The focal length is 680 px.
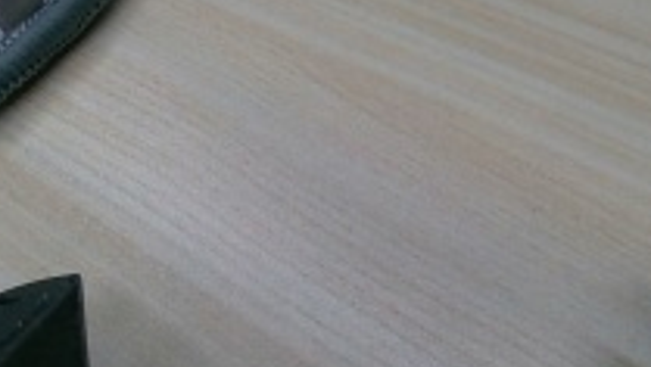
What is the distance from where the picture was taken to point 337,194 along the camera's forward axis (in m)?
0.119

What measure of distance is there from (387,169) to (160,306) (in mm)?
46

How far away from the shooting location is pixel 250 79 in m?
0.134

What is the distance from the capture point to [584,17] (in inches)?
5.73

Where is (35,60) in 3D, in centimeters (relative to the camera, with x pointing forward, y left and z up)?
(12.8, 5.4, 2.3)

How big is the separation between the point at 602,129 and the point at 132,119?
88 millimetres

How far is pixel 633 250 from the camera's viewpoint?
11.4cm

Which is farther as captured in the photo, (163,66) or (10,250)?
(163,66)

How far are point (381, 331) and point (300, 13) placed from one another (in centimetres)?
7.2

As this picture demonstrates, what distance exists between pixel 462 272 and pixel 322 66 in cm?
5.1

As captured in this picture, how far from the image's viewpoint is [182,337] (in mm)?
104

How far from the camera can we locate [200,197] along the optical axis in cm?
11.8

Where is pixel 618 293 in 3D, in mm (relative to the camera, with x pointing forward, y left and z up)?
(109, -47, -18)

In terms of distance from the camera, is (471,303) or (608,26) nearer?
(471,303)

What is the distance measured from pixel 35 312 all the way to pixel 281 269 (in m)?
0.045

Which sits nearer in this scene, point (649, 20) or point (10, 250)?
point (10, 250)

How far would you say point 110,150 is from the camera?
12.4 cm

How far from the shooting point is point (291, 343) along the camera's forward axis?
0.104 metres

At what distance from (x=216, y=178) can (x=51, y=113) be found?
0.117 ft

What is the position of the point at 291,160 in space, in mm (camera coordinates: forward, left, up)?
(123, 6, 4)

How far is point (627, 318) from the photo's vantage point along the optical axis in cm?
10.7
